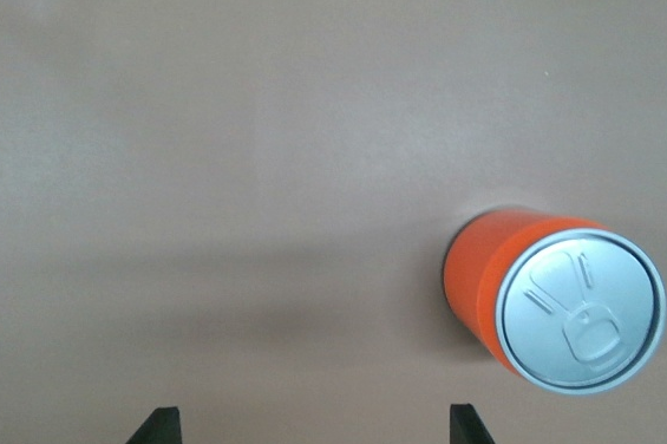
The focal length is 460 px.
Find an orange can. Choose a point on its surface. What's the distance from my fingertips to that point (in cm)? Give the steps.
Where the fingertips would meet: at (316, 411), depth ~ 16.4 cm
Orange can: at (560, 295), depth ~ 43.4 cm
Ahead = object depth - fingertip depth = 43.4 - 16.4 = 27.0 cm
Right of the fingertips ~ 21.4 cm
Down from the fingertips ~ -1.1 cm
Total distance = sqrt(ahead**2 + right**2 + down**2) = sqrt(27.0**2 + 21.4**2 + (-1.1)**2) = 34.5 cm
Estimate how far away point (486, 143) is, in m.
0.612
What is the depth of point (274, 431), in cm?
66.9
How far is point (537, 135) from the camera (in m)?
0.610
